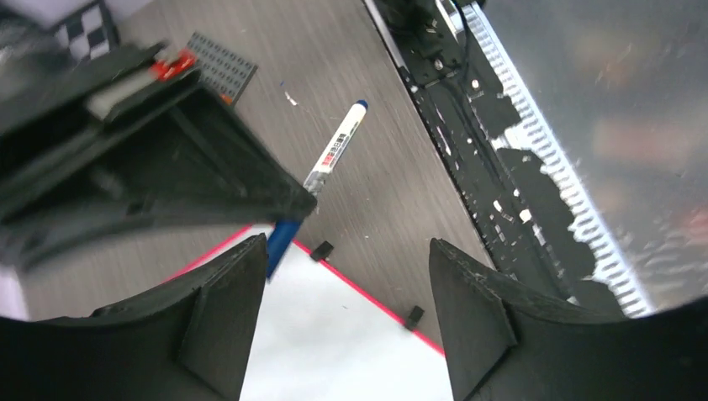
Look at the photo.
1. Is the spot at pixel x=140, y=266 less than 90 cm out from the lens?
yes
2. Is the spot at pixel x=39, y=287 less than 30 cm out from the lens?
no
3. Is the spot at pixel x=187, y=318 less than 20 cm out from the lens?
yes
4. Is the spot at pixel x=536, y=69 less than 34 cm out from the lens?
no
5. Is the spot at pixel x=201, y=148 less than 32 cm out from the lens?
yes
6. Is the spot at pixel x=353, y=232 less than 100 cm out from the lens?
yes
